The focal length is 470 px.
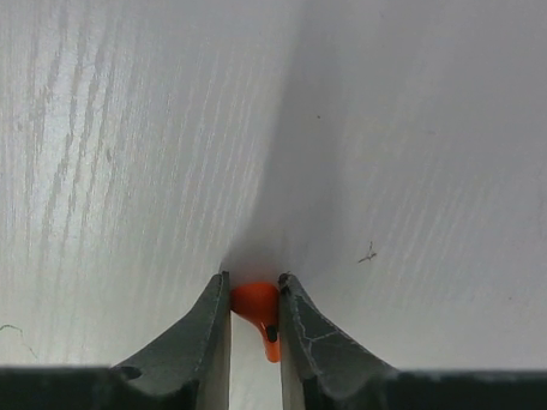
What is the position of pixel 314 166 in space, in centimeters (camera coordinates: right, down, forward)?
(1.2, -1.1, 13.8)

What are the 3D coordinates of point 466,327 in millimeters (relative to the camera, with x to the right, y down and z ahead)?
(68, 43, 164)

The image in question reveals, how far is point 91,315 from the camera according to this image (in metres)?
0.15

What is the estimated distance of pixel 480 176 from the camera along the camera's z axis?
0.14 meters

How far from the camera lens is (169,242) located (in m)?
0.14

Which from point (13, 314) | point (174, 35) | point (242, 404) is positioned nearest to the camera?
point (174, 35)

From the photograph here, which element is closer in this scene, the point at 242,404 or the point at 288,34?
the point at 288,34

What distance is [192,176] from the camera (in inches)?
5.41

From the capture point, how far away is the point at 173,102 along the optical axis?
12.9cm

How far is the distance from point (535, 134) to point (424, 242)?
0.04m

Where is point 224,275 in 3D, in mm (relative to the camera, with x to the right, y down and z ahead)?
(-15, 21, 141)

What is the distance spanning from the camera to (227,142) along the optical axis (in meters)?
0.13

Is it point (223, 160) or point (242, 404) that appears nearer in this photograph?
point (223, 160)

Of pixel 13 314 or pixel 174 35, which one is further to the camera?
pixel 13 314

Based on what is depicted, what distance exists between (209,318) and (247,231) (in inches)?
1.83

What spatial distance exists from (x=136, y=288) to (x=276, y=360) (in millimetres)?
54

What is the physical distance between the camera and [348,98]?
13.1cm

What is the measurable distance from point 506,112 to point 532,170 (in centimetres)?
2.1

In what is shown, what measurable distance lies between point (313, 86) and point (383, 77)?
1.9 centimetres

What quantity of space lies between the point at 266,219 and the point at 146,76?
0.05 metres

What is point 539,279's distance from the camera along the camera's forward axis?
15.8 cm

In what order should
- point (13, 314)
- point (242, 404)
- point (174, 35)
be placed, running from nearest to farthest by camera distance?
1. point (174, 35)
2. point (13, 314)
3. point (242, 404)

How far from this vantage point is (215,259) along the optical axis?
0.15m
